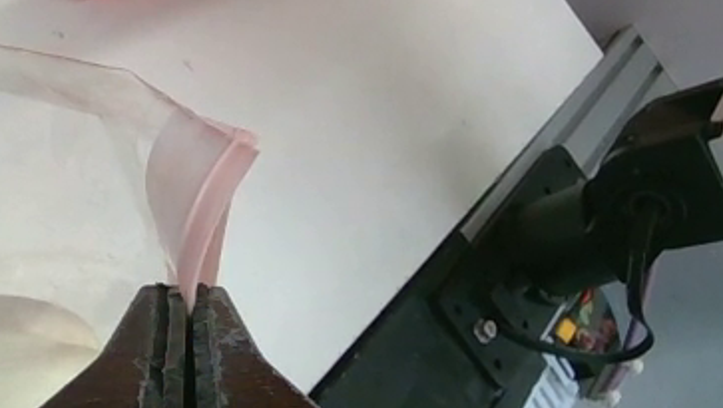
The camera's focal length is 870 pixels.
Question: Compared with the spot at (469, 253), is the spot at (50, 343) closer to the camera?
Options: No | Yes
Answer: Yes

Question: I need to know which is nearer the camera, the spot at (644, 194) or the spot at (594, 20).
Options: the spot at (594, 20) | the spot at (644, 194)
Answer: the spot at (644, 194)

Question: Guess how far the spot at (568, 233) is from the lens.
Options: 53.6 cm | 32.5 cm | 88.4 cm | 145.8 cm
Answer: 53.6 cm

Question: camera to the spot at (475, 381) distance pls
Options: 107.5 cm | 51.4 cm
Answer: 51.4 cm

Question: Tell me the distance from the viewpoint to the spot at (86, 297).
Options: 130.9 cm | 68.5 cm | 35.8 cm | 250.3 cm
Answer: 35.8 cm

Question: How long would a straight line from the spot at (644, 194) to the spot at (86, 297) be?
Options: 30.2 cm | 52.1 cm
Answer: 30.2 cm

